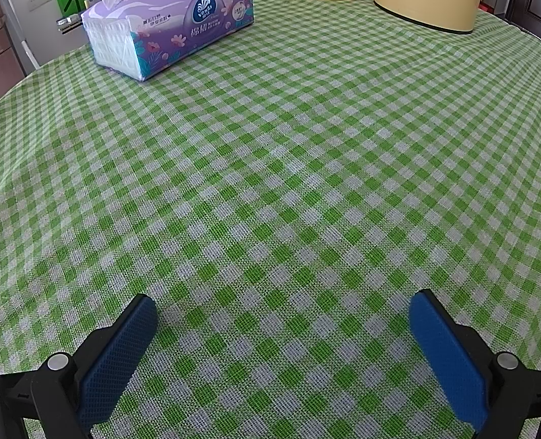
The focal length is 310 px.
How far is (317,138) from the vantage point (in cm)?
16.9

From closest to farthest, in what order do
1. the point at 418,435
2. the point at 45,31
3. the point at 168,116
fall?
the point at 418,435 → the point at 168,116 → the point at 45,31

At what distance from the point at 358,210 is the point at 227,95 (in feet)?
0.389

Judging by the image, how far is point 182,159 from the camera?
0.537 ft

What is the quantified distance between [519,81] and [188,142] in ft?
1.036

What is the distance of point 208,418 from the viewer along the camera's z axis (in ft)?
0.306

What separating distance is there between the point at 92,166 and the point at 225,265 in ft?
0.358

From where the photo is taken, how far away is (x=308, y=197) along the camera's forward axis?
14.6 cm

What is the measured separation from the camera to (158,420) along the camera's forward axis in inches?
3.61

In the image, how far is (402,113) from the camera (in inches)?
7.11

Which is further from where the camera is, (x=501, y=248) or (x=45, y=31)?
(x=45, y=31)

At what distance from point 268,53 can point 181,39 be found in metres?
0.071

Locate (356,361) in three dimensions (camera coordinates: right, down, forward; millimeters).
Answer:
(31, 52, 103)

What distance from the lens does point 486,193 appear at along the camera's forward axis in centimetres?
14.2

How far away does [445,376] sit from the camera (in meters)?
0.073

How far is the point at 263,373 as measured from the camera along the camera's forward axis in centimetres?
10.3

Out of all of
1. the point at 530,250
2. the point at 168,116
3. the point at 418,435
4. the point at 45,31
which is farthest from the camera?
the point at 45,31

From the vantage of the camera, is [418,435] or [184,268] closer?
[418,435]

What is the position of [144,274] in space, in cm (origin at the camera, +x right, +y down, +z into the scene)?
(-5.5, 2.4, 12.7)

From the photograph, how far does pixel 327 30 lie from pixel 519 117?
191 mm

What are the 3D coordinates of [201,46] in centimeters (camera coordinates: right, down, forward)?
(-5.9, -14.3, 22.8)

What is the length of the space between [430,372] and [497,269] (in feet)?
0.201

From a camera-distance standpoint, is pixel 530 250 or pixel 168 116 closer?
pixel 530 250
